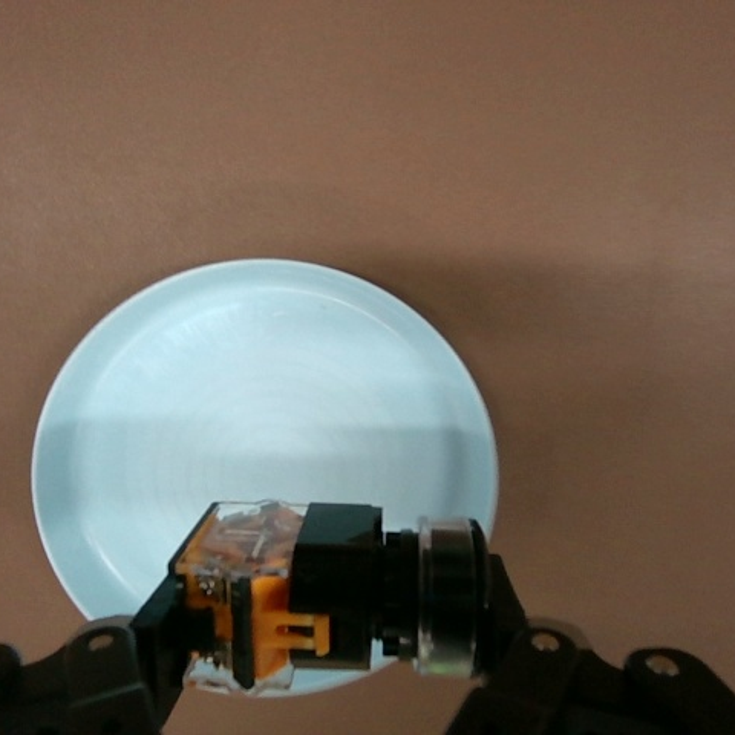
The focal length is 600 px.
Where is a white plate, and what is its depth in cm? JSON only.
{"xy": [247, 378], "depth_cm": 24.6}
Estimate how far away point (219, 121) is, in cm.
23.2
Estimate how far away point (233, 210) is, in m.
0.24
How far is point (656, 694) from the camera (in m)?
0.10
